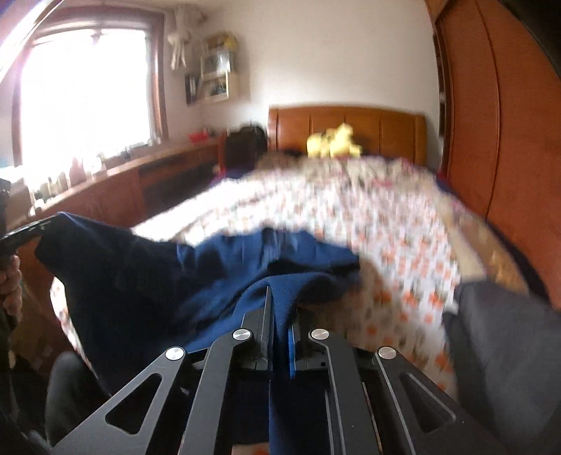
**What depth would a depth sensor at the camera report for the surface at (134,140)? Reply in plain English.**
In this image, the depth of the surface at (134,140) is roughly 1.55 meters.

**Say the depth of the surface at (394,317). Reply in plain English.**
Along the camera's viewing axis, the surface at (394,317) is 0.37 meters out.

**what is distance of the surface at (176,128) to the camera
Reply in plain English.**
The distance between the lens and the surface at (176,128) is 1.86 meters.

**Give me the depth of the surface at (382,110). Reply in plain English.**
The distance between the camera and the surface at (382,110) comes out to 1.50 meters.

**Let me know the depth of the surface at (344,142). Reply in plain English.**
Looking through the camera, the surface at (344,142) is about 1.57 meters away.

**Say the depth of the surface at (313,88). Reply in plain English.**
Looking through the camera, the surface at (313,88) is about 1.66 meters away.

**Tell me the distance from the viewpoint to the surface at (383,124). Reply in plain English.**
The camera depth at the surface at (383,124) is 1.54 meters.

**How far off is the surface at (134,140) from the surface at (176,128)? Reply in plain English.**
The surface at (176,128) and the surface at (134,140) are 0.48 meters apart.

